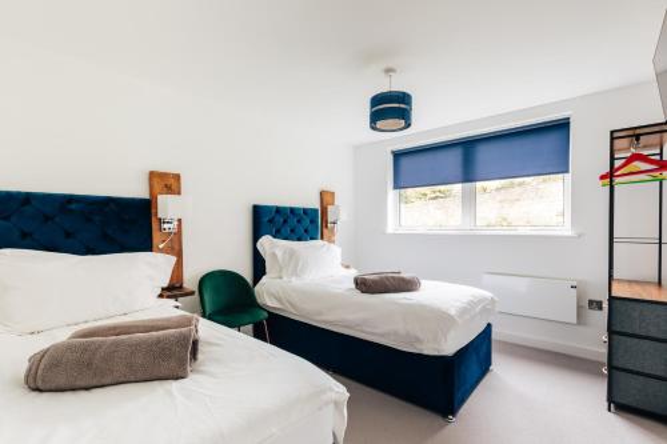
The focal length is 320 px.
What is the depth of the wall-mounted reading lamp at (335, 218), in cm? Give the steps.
Opposite edges: (334, 204), (334, 228)
True size ≈ 30.0 cm
Size in the image = 228 - 204 = 24 px
Depth = focal length * true size / size in the image = 320 * 30.0 / 24 = 400.0 cm
